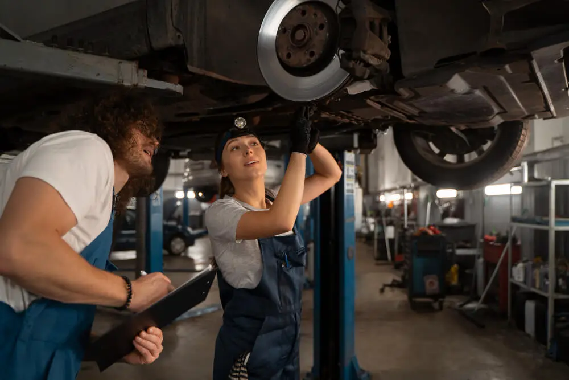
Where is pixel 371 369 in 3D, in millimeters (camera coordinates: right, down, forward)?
(655, 1353, 3082)

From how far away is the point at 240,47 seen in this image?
184 centimetres

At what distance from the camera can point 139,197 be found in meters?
4.33

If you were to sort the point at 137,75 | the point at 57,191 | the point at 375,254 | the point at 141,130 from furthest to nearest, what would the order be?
the point at 375,254
the point at 137,75
the point at 141,130
the point at 57,191

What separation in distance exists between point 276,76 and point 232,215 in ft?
1.61

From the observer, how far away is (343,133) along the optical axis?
8.22 ft

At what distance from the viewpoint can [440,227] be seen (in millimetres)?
6000

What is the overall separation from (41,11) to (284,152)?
9.37 feet

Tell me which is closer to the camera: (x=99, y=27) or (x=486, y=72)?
(x=486, y=72)

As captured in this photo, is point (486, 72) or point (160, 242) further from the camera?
point (160, 242)

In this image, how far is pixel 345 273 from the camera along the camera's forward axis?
2631mm

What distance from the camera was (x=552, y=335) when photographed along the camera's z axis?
3336 millimetres

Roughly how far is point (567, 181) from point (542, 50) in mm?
2903

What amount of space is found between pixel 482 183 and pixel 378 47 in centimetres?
137

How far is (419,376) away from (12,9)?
3.27 m

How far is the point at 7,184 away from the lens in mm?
764

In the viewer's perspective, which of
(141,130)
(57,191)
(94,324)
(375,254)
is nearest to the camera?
(57,191)

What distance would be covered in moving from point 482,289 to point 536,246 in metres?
0.82

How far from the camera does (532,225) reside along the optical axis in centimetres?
374

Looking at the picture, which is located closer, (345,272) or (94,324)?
(345,272)

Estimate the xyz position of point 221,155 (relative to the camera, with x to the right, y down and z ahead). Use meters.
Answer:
(-0.24, -0.13, 1.55)

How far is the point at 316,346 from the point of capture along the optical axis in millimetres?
2752

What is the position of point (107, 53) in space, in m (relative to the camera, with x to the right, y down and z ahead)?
(-0.72, -0.56, 1.67)
